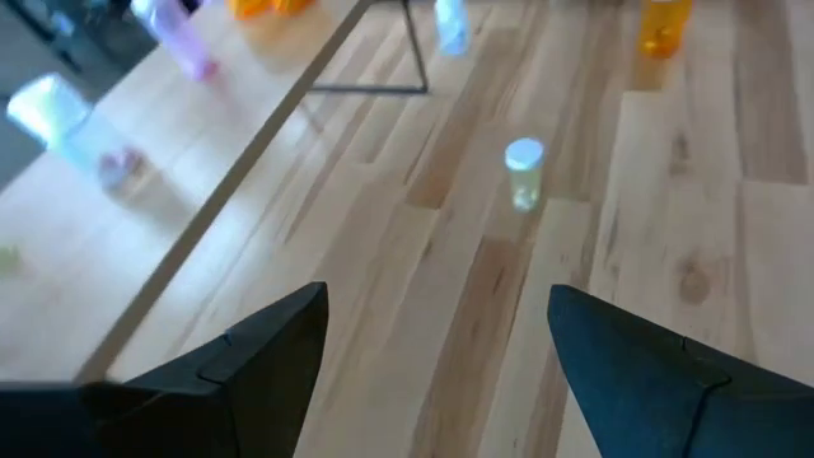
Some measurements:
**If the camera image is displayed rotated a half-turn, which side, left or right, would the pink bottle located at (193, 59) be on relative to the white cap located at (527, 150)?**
right

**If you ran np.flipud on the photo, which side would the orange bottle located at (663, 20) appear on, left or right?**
right

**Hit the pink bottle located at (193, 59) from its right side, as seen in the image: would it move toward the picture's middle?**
no

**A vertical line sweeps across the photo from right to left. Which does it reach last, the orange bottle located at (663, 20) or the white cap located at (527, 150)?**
the white cap

